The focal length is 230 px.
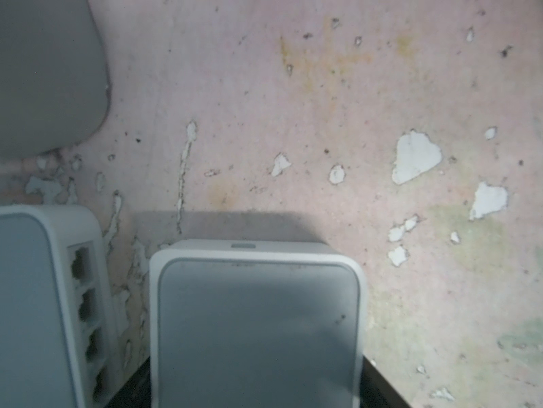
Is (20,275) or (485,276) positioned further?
(485,276)

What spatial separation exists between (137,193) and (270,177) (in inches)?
2.12

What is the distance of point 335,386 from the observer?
66mm

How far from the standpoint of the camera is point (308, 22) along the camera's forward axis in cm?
9.4

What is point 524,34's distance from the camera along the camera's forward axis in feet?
0.336

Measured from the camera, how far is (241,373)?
6.4cm

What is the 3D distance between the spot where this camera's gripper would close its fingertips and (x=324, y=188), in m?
0.071

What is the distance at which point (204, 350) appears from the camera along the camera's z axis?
63 millimetres

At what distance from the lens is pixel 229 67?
0.091m

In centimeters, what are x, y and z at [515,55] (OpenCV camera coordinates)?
(9.3, -5.3, 10.2)

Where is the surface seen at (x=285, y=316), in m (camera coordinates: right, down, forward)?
(0.004, 0.031, 0.065)

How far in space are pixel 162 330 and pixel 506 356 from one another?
0.144 meters

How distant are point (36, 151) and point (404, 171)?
0.471ft

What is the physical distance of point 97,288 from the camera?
0.080 meters

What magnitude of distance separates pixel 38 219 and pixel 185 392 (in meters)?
0.068

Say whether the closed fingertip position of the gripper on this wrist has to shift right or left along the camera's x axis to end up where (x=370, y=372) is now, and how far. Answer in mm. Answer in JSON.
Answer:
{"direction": "right", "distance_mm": 39}

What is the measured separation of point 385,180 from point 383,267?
0.034 m

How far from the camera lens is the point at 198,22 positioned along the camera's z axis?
9.0 cm

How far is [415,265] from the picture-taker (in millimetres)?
100

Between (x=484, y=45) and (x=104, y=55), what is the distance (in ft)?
0.479

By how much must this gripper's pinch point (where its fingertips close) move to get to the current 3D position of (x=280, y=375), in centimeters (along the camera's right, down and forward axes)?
(1.2, -1.1, -2.5)

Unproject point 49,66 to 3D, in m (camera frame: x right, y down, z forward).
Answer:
(-0.063, -0.037, 0.063)

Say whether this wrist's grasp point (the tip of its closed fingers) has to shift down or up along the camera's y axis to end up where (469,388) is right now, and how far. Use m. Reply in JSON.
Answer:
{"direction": "down", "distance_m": 0.018}

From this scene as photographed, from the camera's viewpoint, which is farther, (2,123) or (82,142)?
(82,142)
